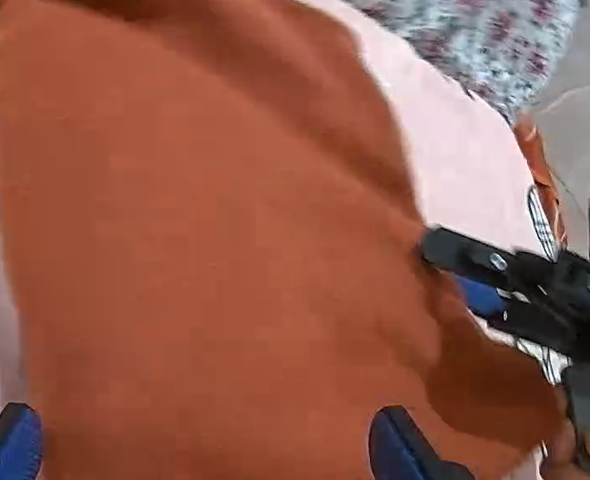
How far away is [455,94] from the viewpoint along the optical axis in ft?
2.081

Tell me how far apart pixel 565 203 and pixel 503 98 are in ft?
3.833

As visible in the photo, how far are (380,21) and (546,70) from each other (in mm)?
422

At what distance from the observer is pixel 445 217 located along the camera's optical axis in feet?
1.442

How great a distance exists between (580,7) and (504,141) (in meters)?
0.376

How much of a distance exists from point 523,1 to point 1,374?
2.596 feet

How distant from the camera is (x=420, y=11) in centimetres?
57.8

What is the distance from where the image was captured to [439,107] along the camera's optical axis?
0.559 metres

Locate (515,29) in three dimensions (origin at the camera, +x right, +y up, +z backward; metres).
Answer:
(0.350, 0.321, -0.689)

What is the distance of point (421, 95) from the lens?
1.750 ft

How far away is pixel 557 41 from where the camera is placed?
0.762 metres

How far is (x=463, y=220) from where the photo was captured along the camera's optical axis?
1.525ft

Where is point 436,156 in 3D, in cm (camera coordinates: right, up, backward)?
(13.9, 8.1, -48.3)

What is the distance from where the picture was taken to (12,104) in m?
0.170

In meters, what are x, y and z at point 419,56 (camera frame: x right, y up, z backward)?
(0.162, 0.228, -0.602)

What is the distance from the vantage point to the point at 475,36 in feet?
2.148
